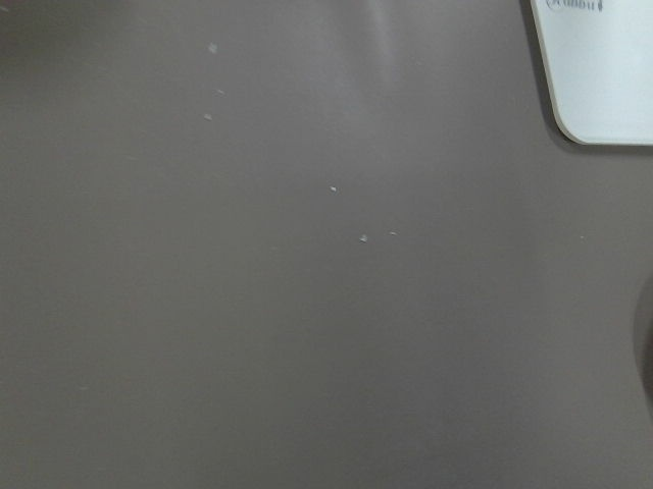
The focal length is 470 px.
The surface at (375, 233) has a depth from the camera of 429 millimetres.
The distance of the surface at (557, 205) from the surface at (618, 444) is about 238 millimetres.
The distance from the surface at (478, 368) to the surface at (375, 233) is 154 millimetres.
